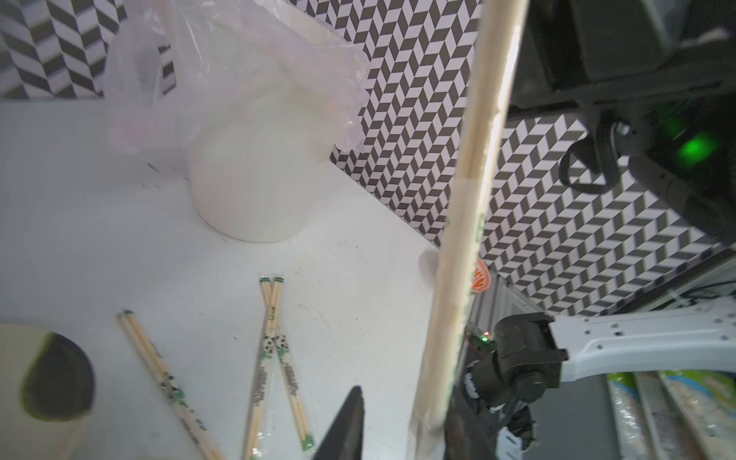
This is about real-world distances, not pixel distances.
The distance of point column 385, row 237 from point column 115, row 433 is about 0.418 metres.
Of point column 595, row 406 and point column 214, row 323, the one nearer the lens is point column 214, row 323.
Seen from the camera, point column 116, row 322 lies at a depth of 0.258 metres.
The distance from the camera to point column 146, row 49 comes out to 0.215 metres.
